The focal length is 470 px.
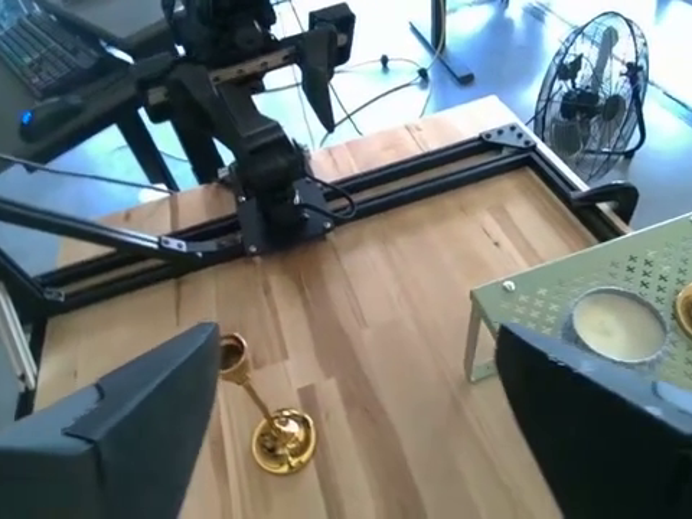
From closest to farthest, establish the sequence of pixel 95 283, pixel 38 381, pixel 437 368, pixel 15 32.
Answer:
pixel 437 368 < pixel 38 381 < pixel 95 283 < pixel 15 32

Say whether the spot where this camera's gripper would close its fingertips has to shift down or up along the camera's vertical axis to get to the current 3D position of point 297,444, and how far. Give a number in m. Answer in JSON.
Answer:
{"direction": "down", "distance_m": 0.170}

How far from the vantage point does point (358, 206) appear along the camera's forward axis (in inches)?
26.68

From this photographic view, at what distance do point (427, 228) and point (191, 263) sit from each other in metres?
0.332

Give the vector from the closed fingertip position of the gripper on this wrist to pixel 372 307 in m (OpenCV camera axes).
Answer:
(0.027, 0.041, 0.469)

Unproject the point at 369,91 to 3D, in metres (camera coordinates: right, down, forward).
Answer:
(0.124, -0.893, 2.488)

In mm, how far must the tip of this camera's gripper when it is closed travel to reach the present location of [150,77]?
312

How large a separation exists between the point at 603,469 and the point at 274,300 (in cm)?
54.8

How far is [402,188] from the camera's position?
0.695 meters

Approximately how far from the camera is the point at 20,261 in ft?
2.290

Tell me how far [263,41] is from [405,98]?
85.23 inches

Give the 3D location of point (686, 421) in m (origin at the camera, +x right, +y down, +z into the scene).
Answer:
(0.046, 0.022, 0.065)

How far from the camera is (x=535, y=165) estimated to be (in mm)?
681

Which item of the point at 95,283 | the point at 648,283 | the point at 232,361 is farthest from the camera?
the point at 95,283

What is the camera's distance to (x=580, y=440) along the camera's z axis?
0.080m

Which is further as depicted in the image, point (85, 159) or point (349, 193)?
point (85, 159)

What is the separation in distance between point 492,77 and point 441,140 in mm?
1908

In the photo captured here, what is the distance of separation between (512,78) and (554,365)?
8.494ft

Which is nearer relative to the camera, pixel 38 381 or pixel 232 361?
pixel 232 361

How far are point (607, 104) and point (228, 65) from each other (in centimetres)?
161.7

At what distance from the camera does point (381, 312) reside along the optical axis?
57.2cm

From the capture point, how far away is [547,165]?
67.1 centimetres

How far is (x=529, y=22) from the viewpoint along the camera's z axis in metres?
2.710

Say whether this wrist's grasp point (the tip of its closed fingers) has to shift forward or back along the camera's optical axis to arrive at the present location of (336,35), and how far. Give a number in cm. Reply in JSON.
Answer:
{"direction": "forward", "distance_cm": 26.5}

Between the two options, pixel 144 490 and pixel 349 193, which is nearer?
pixel 144 490

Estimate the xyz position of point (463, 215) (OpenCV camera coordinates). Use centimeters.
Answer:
(16.2, -6.1, 65.4)

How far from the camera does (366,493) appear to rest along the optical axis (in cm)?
44.3
